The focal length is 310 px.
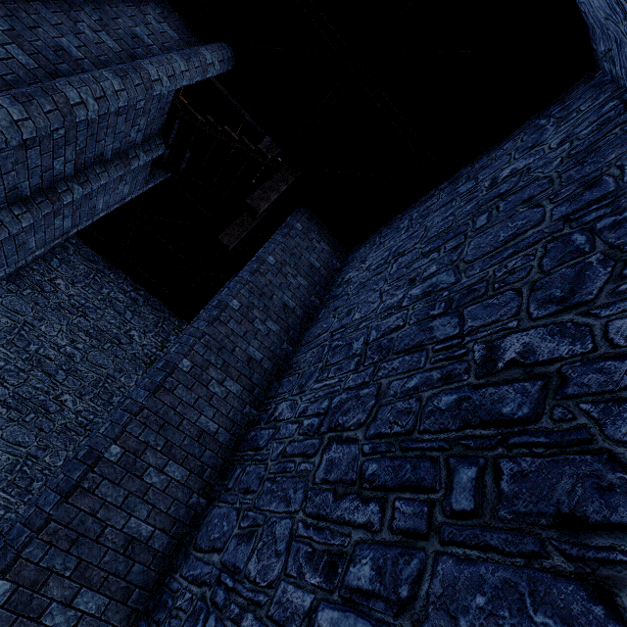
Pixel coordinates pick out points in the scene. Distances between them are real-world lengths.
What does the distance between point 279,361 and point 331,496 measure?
3.57 m

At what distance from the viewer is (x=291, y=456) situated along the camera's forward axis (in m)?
3.79

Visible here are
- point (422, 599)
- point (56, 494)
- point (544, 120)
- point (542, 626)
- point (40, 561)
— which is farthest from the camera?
point (544, 120)

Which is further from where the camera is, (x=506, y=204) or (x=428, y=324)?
(x=506, y=204)

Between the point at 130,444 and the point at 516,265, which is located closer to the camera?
the point at 516,265

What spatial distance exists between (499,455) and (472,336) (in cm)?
116

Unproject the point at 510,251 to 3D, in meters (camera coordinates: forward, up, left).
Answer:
(3.32, 0.66, -2.09)

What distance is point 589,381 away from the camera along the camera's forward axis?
1.89 meters

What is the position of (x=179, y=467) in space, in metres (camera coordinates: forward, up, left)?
(4.58, -2.25, 1.95)

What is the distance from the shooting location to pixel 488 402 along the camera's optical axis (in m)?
2.31

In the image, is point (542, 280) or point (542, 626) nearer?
point (542, 626)

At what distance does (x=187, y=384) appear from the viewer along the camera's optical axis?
199 inches

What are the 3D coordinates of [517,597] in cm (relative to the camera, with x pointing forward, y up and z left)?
(149, -135, -97)

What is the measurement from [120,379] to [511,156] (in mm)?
15048

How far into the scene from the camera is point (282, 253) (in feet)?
23.9

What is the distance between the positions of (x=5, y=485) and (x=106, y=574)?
34.3 ft

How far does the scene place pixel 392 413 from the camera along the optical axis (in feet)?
9.78

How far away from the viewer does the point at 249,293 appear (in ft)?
20.9

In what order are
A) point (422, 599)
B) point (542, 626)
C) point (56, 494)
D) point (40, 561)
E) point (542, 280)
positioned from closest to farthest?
point (542, 626), point (422, 599), point (542, 280), point (40, 561), point (56, 494)

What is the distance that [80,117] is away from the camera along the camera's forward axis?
14.1 feet

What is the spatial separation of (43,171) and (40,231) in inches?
59.7

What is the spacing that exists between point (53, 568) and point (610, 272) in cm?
611

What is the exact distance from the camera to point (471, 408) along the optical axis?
93.6 inches
